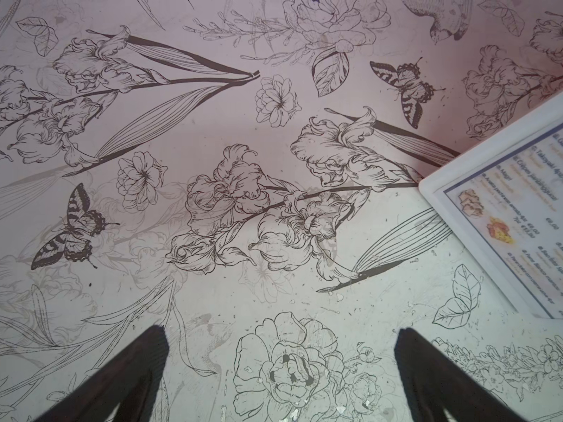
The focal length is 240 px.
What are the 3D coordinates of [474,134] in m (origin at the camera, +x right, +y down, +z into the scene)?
(0.230, -0.085, 0.279)

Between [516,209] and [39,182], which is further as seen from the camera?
[39,182]

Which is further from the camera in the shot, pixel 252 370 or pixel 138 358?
pixel 252 370

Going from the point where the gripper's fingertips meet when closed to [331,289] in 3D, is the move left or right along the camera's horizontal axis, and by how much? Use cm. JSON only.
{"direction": "right", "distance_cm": 5.1}

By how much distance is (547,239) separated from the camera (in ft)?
0.62

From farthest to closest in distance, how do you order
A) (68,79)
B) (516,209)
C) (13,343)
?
(68,79) > (13,343) > (516,209)

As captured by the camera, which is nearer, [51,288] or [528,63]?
[51,288]

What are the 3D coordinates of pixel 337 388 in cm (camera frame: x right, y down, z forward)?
(5.3, 15.7, 22.6)

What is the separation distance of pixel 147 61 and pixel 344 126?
0.25 meters

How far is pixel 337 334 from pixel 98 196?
28.6cm

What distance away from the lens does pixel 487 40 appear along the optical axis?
12.00 inches

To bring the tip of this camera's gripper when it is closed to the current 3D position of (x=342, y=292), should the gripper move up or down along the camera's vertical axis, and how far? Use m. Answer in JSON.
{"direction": "down", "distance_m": 0.029}

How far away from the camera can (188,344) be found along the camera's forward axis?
0.23m

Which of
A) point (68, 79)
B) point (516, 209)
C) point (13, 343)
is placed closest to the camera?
point (516, 209)

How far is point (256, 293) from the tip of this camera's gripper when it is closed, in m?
0.15

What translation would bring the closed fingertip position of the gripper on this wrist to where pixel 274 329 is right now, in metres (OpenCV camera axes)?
(-0.008, 0.060, 0.139)

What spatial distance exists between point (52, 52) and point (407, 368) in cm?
45.8

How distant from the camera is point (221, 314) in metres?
0.24

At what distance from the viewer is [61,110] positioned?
278 millimetres

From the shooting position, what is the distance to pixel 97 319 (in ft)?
0.77

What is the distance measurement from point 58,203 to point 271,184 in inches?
9.06

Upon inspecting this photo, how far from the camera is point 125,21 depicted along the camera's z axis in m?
0.30

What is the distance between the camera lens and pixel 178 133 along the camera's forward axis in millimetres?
274

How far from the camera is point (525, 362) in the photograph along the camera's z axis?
0.23m

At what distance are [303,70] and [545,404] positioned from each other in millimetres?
409

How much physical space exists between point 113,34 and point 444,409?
17.33 inches

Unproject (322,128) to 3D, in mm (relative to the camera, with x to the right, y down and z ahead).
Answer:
(48, -91, 278)
